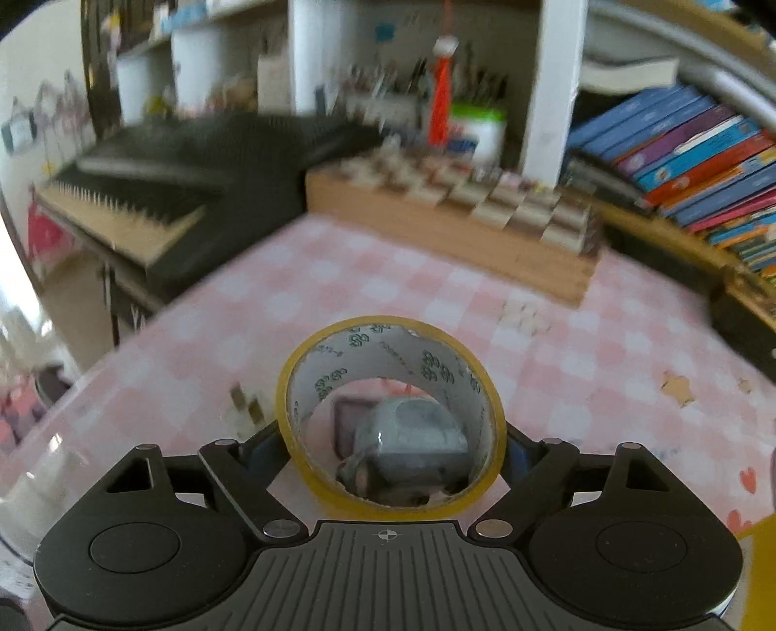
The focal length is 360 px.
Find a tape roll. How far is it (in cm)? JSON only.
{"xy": [386, 347], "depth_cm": 13.9}
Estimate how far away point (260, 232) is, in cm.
32.8
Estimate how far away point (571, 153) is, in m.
0.36
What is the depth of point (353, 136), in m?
0.41
